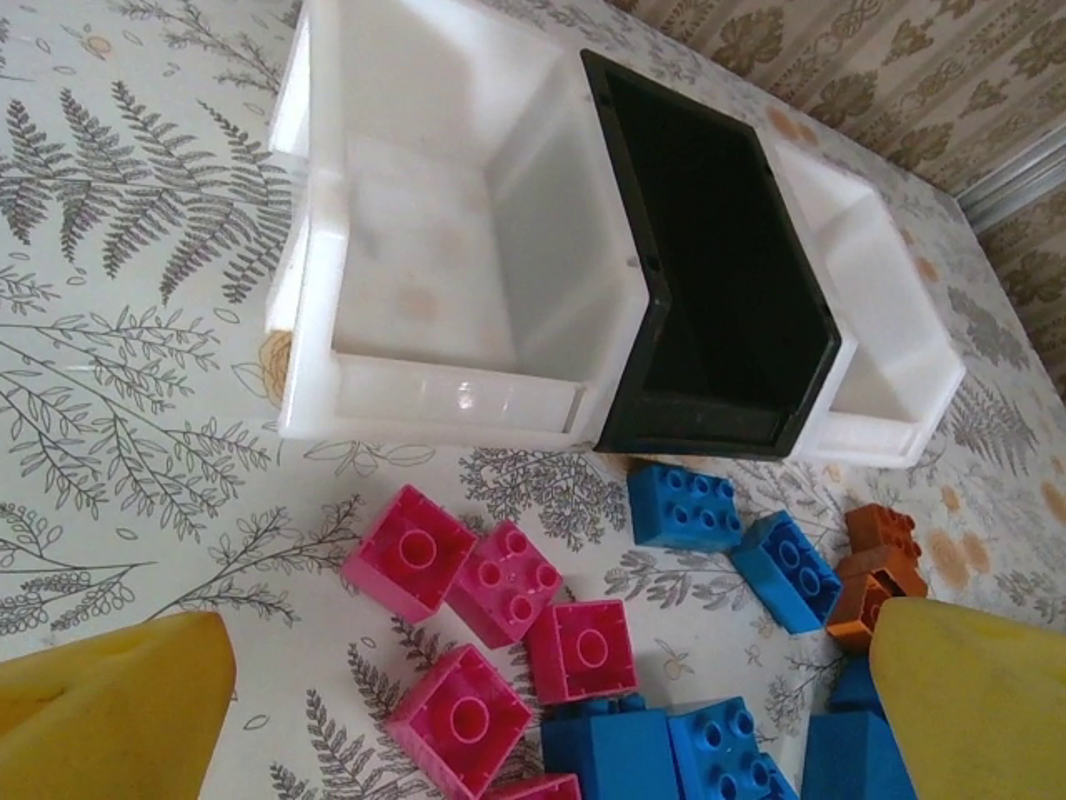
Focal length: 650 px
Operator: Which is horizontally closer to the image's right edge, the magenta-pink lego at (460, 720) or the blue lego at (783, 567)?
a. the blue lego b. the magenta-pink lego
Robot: a
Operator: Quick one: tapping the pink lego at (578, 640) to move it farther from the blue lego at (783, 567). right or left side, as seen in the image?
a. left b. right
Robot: b
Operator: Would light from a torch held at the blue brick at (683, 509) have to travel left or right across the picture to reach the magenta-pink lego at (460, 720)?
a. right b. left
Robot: b
